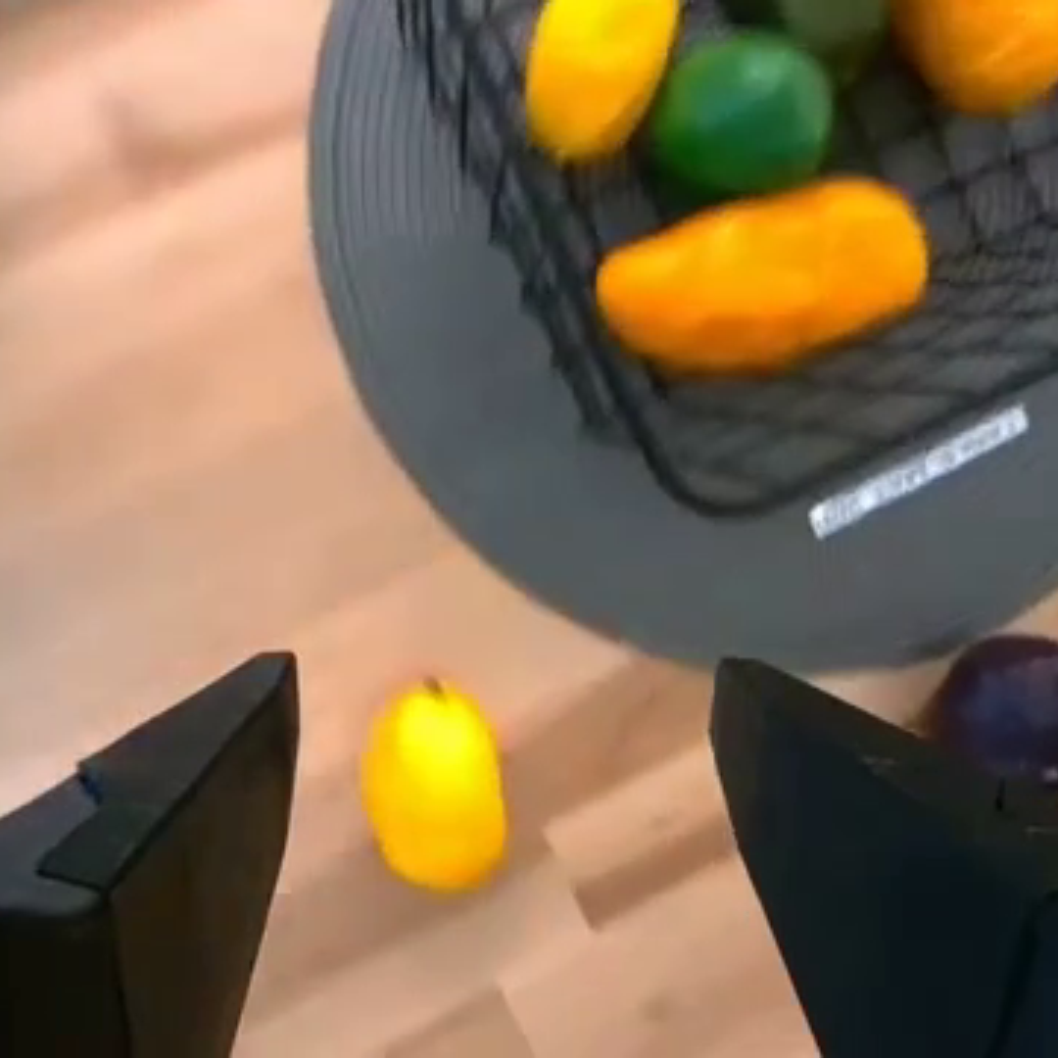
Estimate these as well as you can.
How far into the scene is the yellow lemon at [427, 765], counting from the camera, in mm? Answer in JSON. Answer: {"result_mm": 305}
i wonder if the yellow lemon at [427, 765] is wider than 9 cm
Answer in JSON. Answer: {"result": false}
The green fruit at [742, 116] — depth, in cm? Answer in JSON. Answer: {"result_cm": 31.1}
